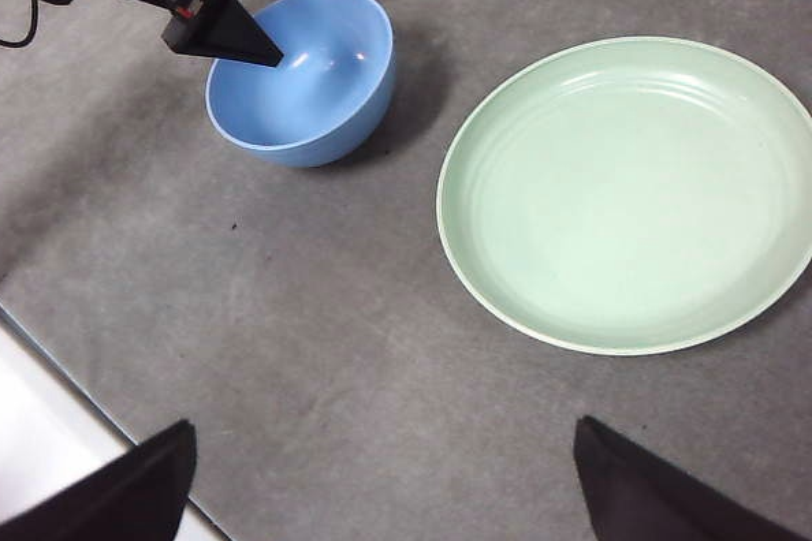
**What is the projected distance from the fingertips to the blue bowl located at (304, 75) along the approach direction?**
I'd say 38.9cm.

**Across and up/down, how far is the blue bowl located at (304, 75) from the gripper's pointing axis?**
It's 6.1cm to the left and 5.5cm up in the gripper's frame.

